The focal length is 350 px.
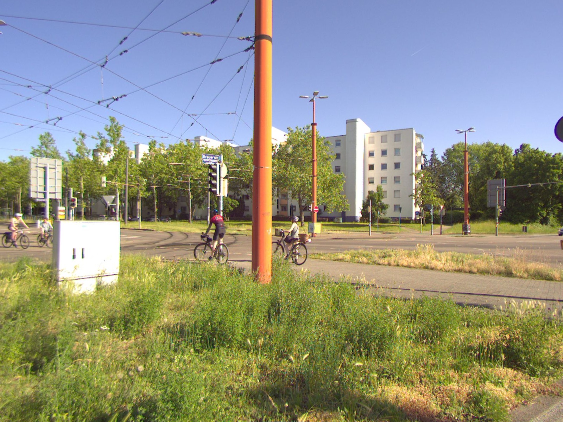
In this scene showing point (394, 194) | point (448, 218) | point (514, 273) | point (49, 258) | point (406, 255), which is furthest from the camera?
point (394, 194)

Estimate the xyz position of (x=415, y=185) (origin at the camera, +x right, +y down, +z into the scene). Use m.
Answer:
(22.76, -4.19, 59.17)

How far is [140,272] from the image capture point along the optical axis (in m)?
7.66

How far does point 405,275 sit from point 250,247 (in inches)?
171

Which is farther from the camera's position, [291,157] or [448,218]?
[448,218]

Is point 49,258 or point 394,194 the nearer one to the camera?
point 49,258

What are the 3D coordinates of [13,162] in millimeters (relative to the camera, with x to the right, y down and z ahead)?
(-46899, -8119, 60745)

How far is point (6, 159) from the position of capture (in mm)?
62323

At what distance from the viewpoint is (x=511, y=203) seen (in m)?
58.3

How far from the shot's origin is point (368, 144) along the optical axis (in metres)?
73.5

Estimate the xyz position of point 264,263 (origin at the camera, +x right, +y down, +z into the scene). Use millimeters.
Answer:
(-373, 1113, 7590)

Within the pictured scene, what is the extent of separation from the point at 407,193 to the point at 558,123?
2166 inches

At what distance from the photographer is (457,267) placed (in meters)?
10.5

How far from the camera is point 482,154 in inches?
3104

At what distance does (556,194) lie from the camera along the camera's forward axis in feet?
221

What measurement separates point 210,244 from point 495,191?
40.4m

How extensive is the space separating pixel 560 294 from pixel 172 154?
62.1m

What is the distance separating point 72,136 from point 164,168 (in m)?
16.1

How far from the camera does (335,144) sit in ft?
252

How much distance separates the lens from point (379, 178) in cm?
7257

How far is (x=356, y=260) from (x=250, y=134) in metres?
6.53

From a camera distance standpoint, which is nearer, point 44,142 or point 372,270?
point 372,270

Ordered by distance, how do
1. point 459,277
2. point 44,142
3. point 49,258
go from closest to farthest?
point 49,258 < point 459,277 < point 44,142
